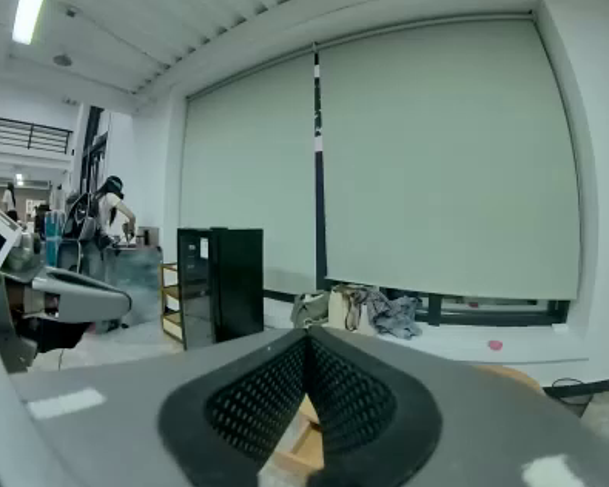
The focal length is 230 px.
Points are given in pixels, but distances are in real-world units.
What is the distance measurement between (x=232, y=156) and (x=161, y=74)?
159.4 centimetres

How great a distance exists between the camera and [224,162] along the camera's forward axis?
207.4 cm

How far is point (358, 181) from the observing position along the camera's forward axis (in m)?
1.526

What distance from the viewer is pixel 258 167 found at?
6.204 ft

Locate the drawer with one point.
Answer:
[293, 435]

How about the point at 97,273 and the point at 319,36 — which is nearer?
the point at 319,36

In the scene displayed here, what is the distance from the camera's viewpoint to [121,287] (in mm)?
1939

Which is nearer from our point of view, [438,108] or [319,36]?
[438,108]

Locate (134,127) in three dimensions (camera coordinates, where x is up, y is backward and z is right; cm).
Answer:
(158.8, -261.6, -245.2)

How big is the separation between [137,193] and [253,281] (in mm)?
2345

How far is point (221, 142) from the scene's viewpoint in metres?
2.080

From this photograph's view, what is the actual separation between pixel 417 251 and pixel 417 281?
0.193 meters

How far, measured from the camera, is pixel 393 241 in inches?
57.60

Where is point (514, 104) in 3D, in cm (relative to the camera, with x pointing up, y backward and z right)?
(79.8, -94.0, 127.8)

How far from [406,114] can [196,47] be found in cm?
219.5

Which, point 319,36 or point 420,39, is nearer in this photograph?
point 420,39

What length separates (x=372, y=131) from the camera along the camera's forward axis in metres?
1.423

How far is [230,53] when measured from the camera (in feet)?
5.195
